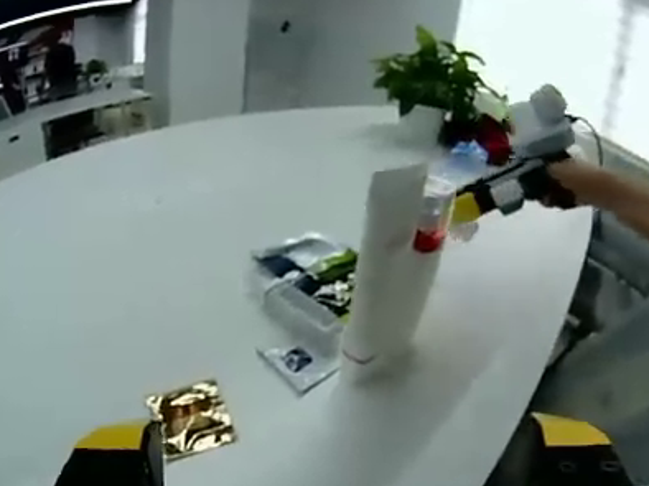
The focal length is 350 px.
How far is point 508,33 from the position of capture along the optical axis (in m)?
1.779

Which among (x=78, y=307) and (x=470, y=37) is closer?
(x=78, y=307)

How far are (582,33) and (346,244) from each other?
228.3cm

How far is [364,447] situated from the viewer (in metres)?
0.230

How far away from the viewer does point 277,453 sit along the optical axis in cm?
22.0

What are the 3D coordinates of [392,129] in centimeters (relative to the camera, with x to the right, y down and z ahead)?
(24.1, -40.9, 118.8)

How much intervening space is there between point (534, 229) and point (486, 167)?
303mm

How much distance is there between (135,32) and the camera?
3.915m

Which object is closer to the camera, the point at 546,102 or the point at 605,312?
the point at 546,102

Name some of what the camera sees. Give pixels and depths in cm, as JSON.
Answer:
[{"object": "tall white bottle", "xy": [387, 272], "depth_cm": 22.4}, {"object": "small flat sachet", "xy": [295, 359], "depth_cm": 29.7}, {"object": "crinkled gold foil packet", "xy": [190, 419], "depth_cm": 23.5}]

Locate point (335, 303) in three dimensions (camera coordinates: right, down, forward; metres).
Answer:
(0.012, 0.065, 0.367)

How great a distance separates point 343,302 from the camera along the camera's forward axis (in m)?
0.371

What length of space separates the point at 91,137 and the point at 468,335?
3.383 meters

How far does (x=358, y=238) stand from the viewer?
496 millimetres

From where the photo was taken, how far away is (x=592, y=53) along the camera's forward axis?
1.451 meters

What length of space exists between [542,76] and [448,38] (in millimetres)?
699

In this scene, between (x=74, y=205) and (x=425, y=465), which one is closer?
(x=425, y=465)

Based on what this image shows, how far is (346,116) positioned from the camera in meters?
1.323
